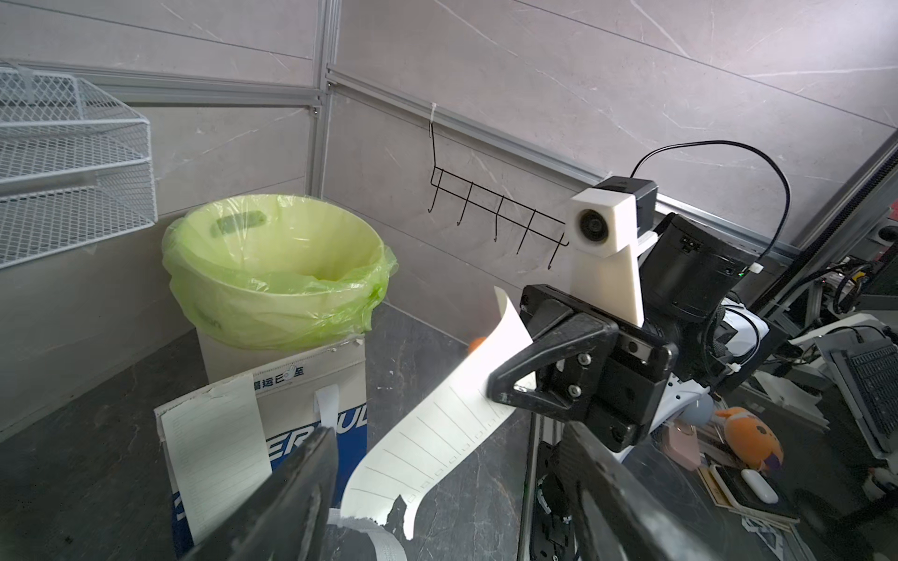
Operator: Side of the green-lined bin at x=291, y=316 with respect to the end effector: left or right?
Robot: left
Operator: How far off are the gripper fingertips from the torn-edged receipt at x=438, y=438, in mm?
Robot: 78 mm
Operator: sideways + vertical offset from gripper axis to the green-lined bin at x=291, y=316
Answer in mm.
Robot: 185 mm left, 126 mm down
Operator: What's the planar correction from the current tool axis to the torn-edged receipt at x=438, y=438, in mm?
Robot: 5 mm left, 62 mm down
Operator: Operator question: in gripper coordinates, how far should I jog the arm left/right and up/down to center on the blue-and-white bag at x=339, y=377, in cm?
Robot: 12.8 cm left, 18.9 cm down
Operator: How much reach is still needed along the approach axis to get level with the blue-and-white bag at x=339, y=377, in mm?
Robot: 216 mm
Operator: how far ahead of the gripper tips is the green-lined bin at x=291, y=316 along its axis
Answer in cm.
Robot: 24.5 cm
